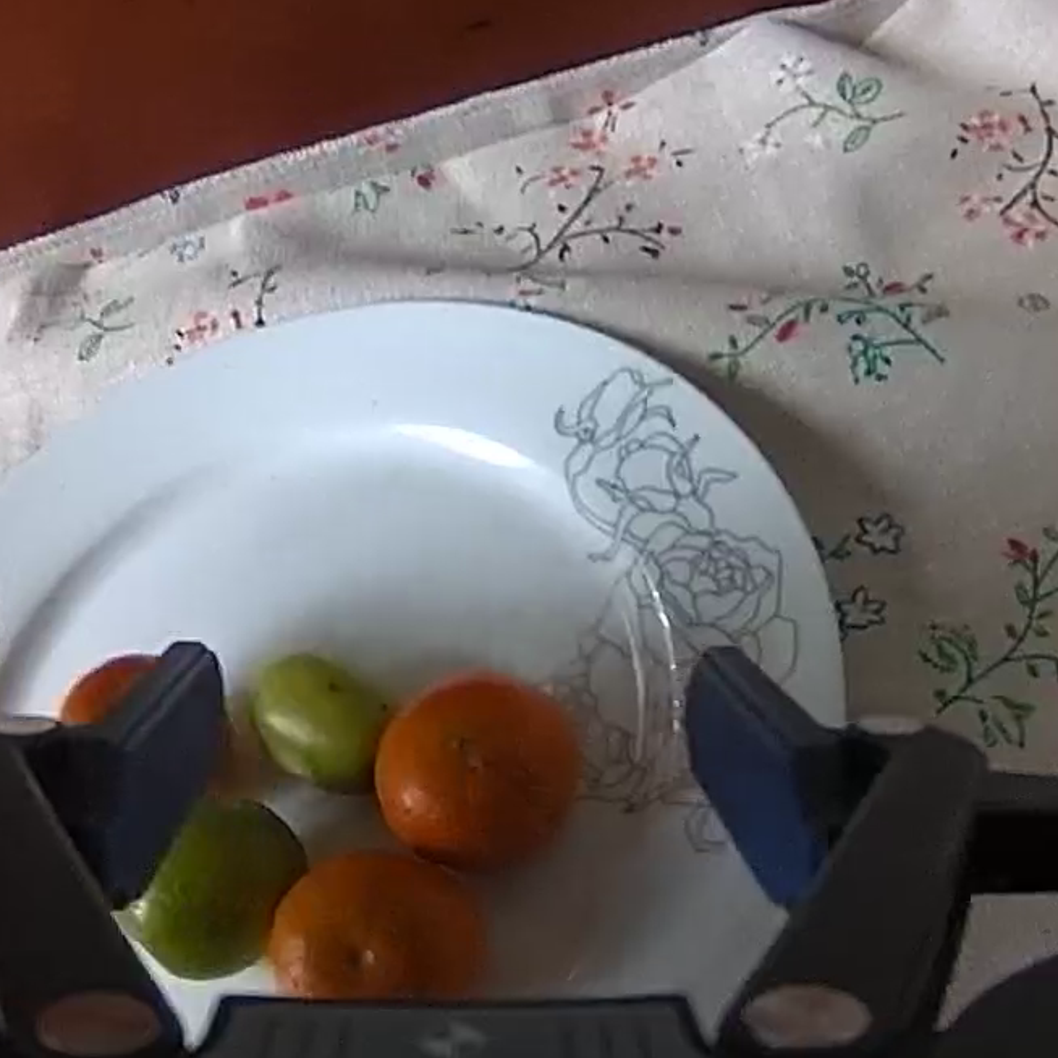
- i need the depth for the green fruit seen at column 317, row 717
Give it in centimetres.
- It's about 19.8 centimetres away.
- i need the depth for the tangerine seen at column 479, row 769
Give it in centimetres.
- It's about 17.7 centimetres away.
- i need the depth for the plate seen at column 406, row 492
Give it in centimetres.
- It's about 25.0 centimetres away.
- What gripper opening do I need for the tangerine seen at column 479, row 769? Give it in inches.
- It measures about 1.2 inches.
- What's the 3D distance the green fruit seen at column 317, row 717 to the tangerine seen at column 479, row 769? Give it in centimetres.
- My estimate is 3.4 centimetres.
